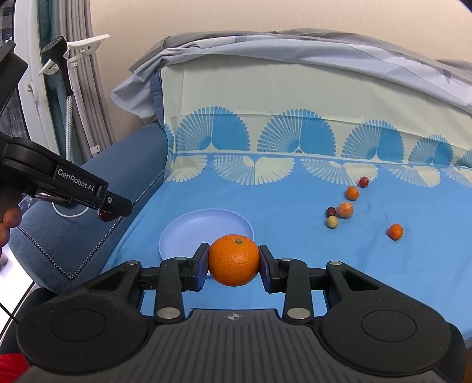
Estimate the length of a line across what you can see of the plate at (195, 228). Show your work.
True size: about 19.6 cm
Edges: (159, 243), (245, 219)
Apparent size = sqrt((245 - 159)^2 + (243 - 219)^2) = 89 px
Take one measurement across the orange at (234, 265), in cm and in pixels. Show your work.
True size: about 3.2 cm
Edges: (234, 234), (234, 286)
Apparent size = 286 - 234 = 52 px
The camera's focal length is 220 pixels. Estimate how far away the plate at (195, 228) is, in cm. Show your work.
Distance from the camera = focal length * true size / apparent size = 220 * 19.6 / 89 = 48.4 cm
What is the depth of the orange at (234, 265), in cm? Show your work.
Distance from the camera = focal length * true size / apparent size = 220 * 3.2 / 52 = 13.5 cm
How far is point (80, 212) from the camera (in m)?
0.369
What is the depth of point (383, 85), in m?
0.574
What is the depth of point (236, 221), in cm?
49.6
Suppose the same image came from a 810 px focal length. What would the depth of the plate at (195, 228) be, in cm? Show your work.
Distance from the camera = focal length * true size / apparent size = 810 * 19.6 / 89 = 178.4 cm
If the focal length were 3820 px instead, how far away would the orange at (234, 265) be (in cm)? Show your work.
Distance from the camera = focal length * true size / apparent size = 3820 * 3.2 / 52 = 235.1 cm
